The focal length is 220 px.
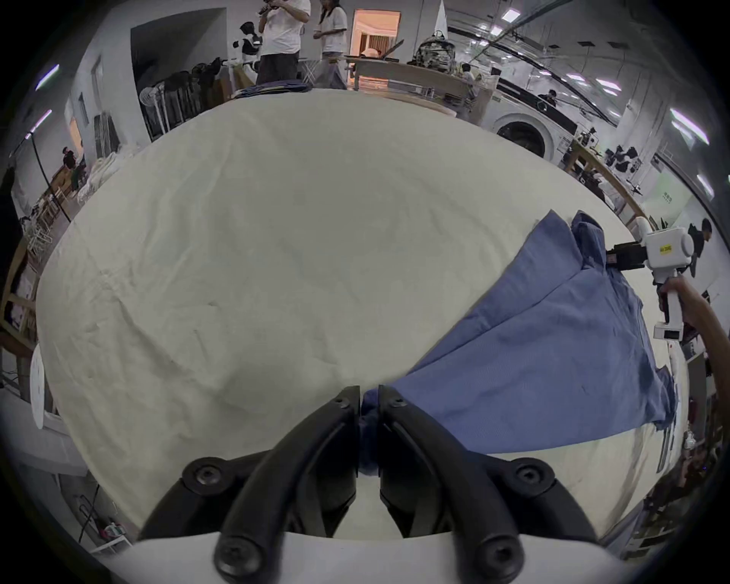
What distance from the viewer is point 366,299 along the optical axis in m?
0.165

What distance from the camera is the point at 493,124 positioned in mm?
883

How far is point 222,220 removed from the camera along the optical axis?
0.593 ft

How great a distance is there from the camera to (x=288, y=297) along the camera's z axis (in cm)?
15.7

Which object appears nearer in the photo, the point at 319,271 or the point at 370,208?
the point at 319,271

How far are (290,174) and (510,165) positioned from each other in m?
0.496

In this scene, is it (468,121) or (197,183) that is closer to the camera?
(197,183)

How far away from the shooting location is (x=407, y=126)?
387mm

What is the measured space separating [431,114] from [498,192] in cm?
47.9

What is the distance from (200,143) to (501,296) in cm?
55.4

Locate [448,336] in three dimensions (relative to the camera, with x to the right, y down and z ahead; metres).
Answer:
(0.066, 0.035, 0.162)

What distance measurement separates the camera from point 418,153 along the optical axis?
0.998 feet

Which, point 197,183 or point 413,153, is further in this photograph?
point 413,153

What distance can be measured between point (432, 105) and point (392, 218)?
1.686 m

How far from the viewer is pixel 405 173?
0.259 metres

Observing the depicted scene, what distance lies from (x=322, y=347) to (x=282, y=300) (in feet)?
0.155

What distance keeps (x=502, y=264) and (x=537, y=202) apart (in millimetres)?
254

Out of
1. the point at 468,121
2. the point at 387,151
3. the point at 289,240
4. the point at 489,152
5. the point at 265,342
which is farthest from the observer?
the point at 468,121

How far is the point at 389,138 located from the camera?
32.3cm

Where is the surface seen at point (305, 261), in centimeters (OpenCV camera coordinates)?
(-4.9, -2.5, 17.2)

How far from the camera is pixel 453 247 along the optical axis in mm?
203

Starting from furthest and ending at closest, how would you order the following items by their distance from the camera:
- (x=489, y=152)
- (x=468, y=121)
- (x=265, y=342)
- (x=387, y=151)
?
(x=468, y=121) → (x=489, y=152) → (x=387, y=151) → (x=265, y=342)

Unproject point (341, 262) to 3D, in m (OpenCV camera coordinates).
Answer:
(-0.019, -0.025, 0.177)
